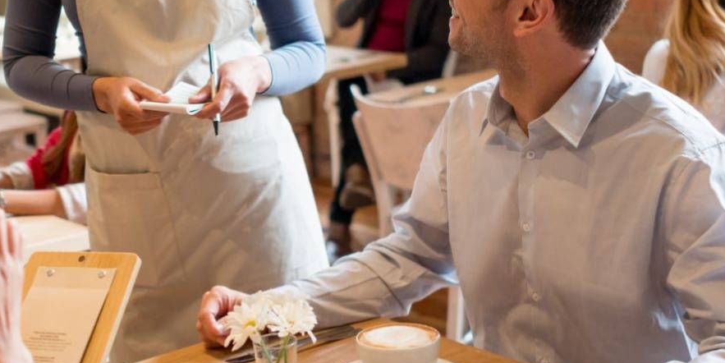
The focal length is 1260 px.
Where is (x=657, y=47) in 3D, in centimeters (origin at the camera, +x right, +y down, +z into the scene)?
(78, -36, 348)

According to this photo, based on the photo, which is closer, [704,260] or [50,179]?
[704,260]

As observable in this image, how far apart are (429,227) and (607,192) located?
344 millimetres

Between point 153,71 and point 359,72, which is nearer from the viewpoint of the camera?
point 153,71

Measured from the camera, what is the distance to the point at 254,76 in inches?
83.2

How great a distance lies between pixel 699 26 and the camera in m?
3.15

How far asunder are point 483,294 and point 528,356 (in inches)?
4.2

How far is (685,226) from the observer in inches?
64.2

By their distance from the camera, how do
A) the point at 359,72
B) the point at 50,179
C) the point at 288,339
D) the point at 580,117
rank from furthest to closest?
the point at 359,72 > the point at 50,179 > the point at 580,117 > the point at 288,339

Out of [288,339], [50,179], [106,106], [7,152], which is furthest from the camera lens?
[7,152]

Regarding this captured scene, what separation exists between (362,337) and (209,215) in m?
0.65

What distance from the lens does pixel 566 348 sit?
1782 millimetres

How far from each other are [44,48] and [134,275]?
3.10ft

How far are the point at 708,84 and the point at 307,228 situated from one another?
124 cm

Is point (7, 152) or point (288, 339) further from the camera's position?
point (7, 152)

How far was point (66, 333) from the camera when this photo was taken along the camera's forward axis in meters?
1.44

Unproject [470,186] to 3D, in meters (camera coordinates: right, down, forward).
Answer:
(0.15, 0.01, 1.84)

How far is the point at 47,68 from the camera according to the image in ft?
7.11

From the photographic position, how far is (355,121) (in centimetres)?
420

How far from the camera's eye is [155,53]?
216 centimetres

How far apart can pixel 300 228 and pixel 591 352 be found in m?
0.69

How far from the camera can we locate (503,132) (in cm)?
182

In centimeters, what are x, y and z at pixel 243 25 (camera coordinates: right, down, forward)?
(-21, -28, 222)
